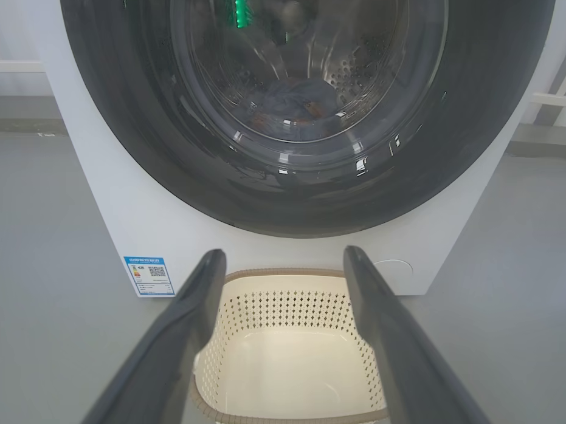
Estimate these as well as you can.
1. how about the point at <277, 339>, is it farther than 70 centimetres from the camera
nope
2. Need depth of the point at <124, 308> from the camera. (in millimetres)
approx. 557 millimetres
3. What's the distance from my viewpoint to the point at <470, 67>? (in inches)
approx. 11.6 inches
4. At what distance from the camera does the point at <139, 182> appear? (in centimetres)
approx. 40.1 centimetres
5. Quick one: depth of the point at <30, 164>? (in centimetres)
approx. 81.0 centimetres
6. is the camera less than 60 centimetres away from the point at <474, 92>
yep
